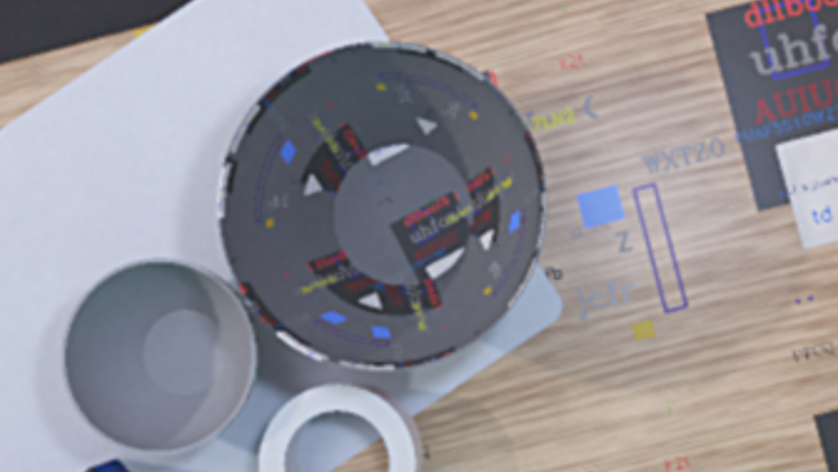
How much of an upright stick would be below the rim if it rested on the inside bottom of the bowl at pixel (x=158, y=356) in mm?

67

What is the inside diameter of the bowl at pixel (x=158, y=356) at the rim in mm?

132

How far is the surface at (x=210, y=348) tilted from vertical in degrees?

89

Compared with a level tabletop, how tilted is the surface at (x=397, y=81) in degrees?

64

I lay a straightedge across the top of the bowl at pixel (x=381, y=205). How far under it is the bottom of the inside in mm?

113

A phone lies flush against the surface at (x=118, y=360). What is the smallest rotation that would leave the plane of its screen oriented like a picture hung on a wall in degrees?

40

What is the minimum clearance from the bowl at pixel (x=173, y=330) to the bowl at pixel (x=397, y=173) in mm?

27

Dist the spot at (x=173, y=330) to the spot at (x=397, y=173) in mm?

204

